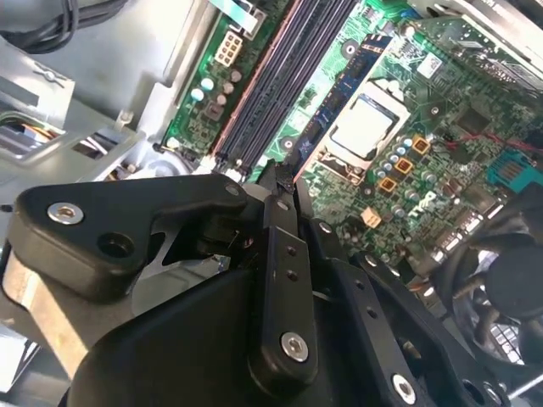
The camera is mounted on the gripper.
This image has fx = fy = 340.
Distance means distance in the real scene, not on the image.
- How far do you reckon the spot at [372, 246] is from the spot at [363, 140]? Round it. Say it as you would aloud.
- Four inches.
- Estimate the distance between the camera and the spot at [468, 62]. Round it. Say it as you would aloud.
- Eight inches.
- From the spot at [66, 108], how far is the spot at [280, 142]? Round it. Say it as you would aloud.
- Five inches.
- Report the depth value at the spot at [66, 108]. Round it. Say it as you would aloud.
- Eight inches.
